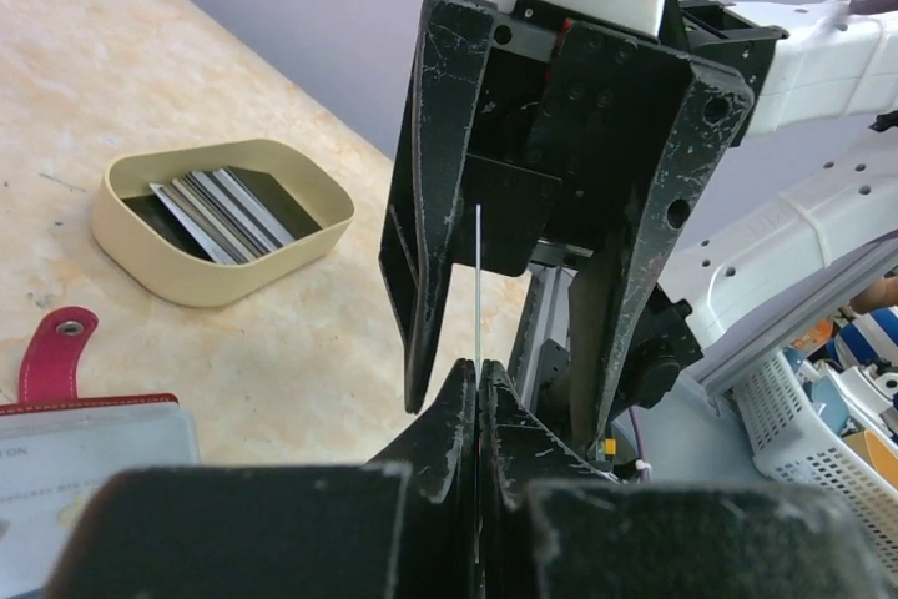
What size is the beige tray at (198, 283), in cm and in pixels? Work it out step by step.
True span ≈ 19.1 cm
Edges: (98, 241), (353, 207)
Span in pixels = √((353 − 98)² + (241 − 207)²) = 257 px
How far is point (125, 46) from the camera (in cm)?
48.0
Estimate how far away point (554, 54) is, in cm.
17.0
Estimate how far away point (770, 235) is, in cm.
39.3
